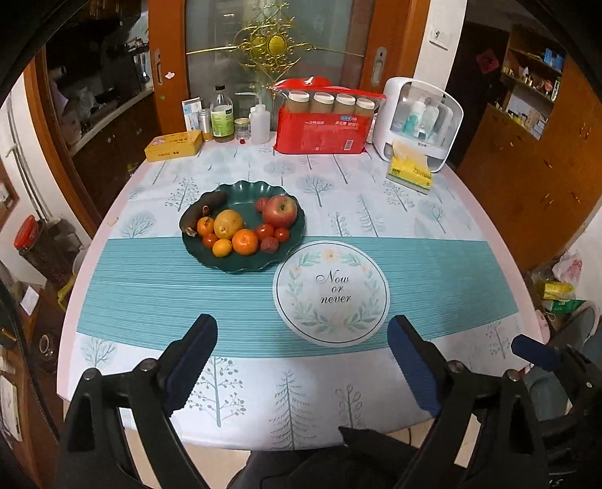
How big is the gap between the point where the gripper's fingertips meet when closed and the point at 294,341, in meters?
0.219

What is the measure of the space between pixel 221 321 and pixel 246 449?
0.653 ft

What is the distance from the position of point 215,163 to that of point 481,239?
79.4 centimetres

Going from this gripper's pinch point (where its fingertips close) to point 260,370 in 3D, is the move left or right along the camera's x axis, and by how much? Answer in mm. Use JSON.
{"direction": "left", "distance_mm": 56}

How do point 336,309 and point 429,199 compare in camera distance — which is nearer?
point 336,309

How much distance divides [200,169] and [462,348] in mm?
750

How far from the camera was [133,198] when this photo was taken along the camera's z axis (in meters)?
0.489

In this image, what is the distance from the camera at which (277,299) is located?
36.7 cm

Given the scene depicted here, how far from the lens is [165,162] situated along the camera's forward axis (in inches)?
23.35

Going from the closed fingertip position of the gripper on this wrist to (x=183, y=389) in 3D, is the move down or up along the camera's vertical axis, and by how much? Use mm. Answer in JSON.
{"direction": "down", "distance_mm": 19}

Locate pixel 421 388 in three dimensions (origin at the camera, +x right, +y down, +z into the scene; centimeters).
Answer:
(5.0, 5.5, 7.4)

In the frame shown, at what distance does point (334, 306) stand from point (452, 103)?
2.405 feet

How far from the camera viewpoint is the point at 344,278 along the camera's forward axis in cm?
40.3

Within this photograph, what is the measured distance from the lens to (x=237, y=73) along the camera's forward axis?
583mm

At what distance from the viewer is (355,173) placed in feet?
2.007

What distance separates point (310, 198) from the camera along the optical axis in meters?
0.527

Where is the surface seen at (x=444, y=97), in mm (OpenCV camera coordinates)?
(502, -544, 543)

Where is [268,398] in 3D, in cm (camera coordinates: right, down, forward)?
(-4.2, 19.7, 27.4)

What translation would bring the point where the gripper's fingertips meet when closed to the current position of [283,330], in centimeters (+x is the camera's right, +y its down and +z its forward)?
(-2.4, 7.9, 20.8)

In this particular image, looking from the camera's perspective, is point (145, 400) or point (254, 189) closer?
point (145, 400)

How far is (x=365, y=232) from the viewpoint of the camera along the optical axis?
0.476 metres

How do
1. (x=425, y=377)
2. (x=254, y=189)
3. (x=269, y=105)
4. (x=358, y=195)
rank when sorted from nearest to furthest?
(x=425, y=377)
(x=254, y=189)
(x=358, y=195)
(x=269, y=105)

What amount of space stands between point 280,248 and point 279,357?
7.33 inches

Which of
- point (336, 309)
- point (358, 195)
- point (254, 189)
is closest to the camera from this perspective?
point (336, 309)

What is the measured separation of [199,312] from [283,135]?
19.96 inches

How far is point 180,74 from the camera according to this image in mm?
518

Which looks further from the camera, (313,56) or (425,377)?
(313,56)
